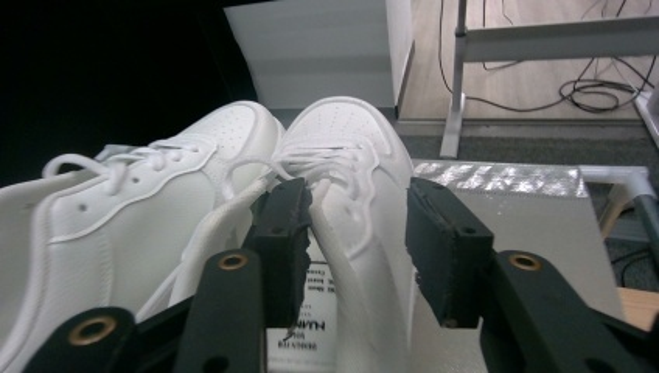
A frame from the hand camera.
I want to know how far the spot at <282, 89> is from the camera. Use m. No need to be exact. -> 1.74
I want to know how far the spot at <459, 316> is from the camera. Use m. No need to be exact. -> 0.08
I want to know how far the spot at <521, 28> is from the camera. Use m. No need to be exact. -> 1.32
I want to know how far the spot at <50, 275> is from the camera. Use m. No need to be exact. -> 0.14
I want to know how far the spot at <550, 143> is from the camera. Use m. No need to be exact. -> 1.38
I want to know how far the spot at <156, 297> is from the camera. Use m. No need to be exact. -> 0.17
